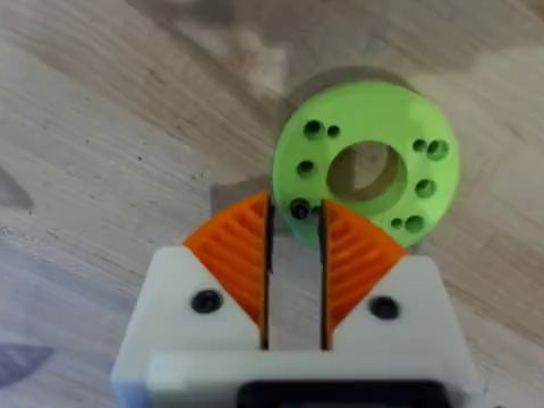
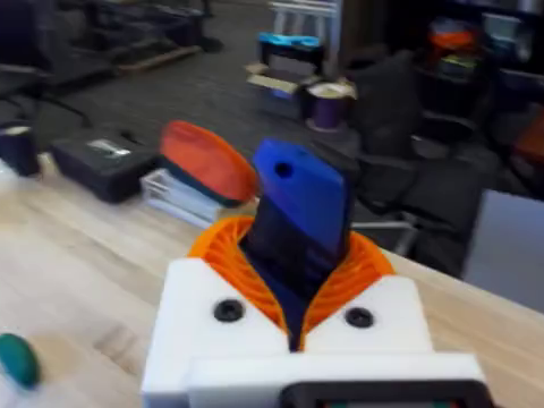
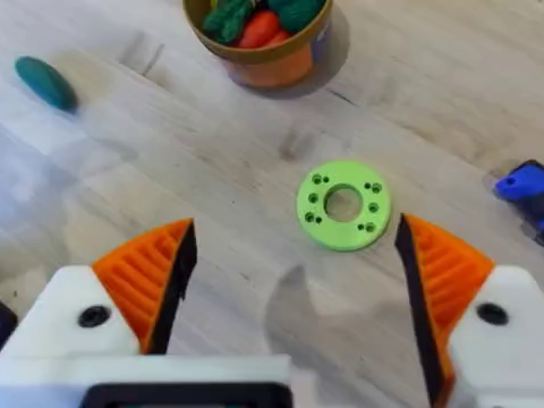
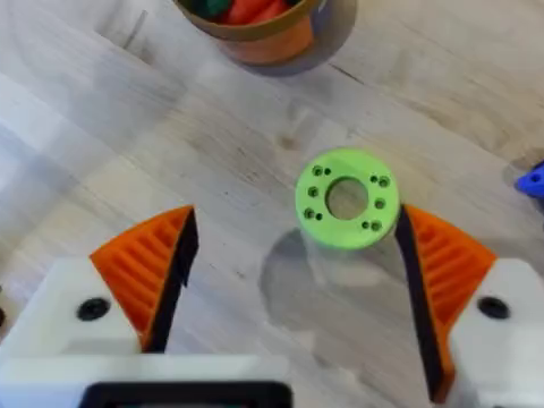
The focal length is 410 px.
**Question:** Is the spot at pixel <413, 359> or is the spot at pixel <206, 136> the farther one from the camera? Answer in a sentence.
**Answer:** Of the spot at pixel <413, 359> and the spot at pixel <206, 136>, the camera is farther from the spot at pixel <206, 136>.

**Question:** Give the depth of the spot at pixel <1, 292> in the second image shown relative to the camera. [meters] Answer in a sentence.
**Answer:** The range from the camera to the spot at pixel <1, 292> in the second image shown is 0.635 metres.

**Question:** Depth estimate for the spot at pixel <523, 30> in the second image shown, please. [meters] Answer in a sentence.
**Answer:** Measured from the camera, the spot at pixel <523, 30> in the second image shown is 3.237 metres away.

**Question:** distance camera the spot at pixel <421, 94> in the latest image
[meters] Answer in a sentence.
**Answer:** Along the camera's viewing axis, the spot at pixel <421, 94> in the latest image is 0.370 metres out.

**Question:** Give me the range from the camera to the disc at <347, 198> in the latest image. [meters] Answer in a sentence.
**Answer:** The z-distance from the camera to the disc at <347, 198> in the latest image is 0.371 metres.

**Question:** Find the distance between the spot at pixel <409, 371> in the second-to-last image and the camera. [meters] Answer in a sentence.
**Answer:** The z-distance from the camera to the spot at pixel <409, 371> in the second-to-last image is 0.371 metres.

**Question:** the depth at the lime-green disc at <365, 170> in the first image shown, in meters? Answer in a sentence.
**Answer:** The camera is separated from the lime-green disc at <365, 170> in the first image shown by 0.213 metres.

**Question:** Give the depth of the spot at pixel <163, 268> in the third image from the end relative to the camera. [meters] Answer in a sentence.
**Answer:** From the lens, the spot at pixel <163, 268> in the third image from the end is about 0.681 metres away.

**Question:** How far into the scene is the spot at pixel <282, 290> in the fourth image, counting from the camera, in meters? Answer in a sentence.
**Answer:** The camera's distance to the spot at pixel <282, 290> in the fourth image comes out to 0.377 metres.

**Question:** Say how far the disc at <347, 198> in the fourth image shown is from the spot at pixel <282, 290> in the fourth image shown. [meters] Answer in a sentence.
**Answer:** The direct distance between the disc at <347, 198> in the fourth image shown and the spot at pixel <282, 290> in the fourth image shown works out to 0.102 metres.

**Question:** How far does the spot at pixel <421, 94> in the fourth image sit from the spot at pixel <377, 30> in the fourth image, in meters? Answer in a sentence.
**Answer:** The direct distance between the spot at pixel <377, 30> in the fourth image and the spot at pixel <421, 94> in the fourth image works out to 0.075 metres.

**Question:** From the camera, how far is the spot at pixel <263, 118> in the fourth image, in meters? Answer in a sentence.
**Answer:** The spot at pixel <263, 118> in the fourth image has a depth from the camera of 0.397 metres.

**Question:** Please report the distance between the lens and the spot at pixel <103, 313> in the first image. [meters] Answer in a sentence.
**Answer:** The spot at pixel <103, 313> in the first image sits 0.246 metres from the camera.

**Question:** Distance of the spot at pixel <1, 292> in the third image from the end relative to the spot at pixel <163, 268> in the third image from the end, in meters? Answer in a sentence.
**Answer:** Measured in 3D, the distance from the spot at pixel <163, 268> in the third image from the end to the spot at pixel <1, 292> in the third image from the end is 0.235 metres.

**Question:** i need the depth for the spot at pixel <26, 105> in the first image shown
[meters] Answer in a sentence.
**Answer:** From the look of it, the spot at pixel <26, 105> in the first image shown is 0.205 metres from the camera.

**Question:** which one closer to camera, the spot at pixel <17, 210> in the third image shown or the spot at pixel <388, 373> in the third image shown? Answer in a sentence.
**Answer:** Comparing the spot at pixel <17, 210> in the third image shown with the spot at pixel <388, 373> in the third image shown, the nearer to the camera is the spot at pixel <388, 373> in the third image shown.

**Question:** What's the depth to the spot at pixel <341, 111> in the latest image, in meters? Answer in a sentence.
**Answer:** Seen from the camera, the spot at pixel <341, 111> in the latest image lies at a depth of 0.383 metres.

